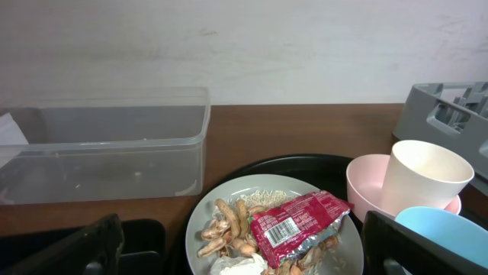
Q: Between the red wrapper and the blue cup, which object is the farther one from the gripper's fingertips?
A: the blue cup
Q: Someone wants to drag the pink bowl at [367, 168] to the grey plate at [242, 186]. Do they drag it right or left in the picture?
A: left
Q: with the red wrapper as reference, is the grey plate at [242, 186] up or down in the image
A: up
